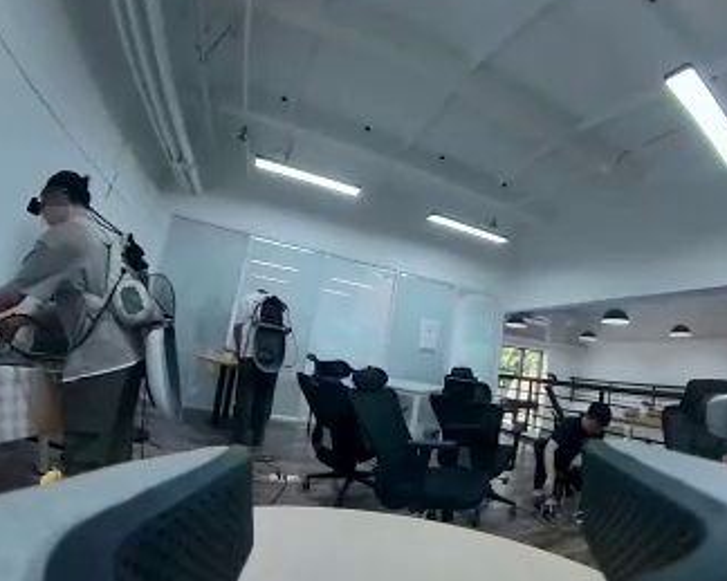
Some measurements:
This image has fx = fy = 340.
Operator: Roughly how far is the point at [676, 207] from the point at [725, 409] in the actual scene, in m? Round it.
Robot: 4.7 m
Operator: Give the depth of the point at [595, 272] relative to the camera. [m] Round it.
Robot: 3.9 m
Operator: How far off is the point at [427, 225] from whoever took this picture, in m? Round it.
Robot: 5.3 m
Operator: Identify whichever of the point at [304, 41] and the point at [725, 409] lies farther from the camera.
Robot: the point at [304, 41]
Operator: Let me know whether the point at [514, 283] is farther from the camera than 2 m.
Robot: yes
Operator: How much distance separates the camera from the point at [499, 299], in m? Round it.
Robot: 5.6 m
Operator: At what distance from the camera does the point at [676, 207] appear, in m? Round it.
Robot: 3.0 m
